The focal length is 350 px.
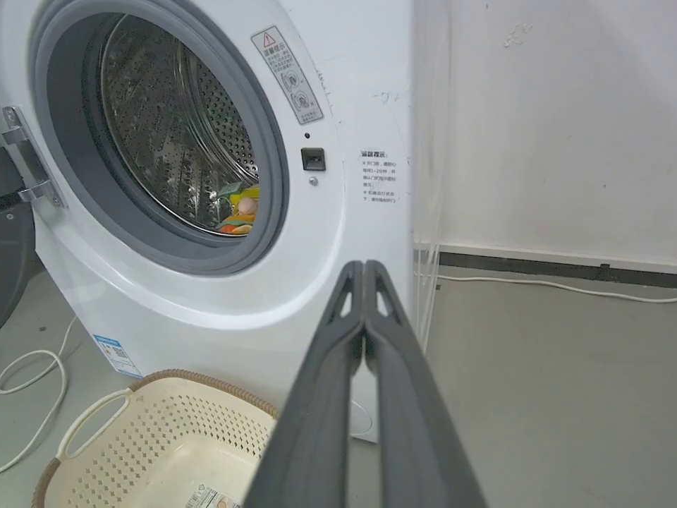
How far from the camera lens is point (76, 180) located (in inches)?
18.40

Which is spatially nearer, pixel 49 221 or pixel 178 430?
pixel 49 221

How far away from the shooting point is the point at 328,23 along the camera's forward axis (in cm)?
24.6

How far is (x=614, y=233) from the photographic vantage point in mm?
747

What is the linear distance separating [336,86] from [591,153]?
0.673 metres

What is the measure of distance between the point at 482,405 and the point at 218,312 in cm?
48.1

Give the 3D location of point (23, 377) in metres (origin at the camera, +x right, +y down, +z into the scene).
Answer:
(-0.719, 0.281, 0.793)

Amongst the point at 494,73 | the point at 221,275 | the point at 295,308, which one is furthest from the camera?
the point at 494,73

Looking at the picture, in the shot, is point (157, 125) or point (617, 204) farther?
point (617, 204)

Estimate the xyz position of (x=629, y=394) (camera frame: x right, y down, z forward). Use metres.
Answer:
(0.519, 0.251, 0.578)

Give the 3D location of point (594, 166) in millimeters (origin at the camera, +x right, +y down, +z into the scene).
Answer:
(538, -185, 690)

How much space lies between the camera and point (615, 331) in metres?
0.693

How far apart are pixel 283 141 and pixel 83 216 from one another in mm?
364

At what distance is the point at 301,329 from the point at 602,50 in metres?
0.720

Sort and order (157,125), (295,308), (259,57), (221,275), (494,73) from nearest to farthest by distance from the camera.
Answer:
(259,57) < (295,308) < (221,275) < (157,125) < (494,73)

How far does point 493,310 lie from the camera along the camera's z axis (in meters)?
0.792

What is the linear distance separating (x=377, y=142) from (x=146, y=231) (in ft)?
1.293

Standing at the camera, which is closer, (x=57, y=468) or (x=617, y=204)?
(x=57, y=468)

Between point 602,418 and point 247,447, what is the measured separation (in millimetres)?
596

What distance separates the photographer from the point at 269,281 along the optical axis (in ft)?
1.460

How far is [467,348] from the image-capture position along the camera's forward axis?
71.4cm

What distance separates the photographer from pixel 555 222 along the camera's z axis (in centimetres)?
77.9

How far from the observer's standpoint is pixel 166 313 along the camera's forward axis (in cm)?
53.6
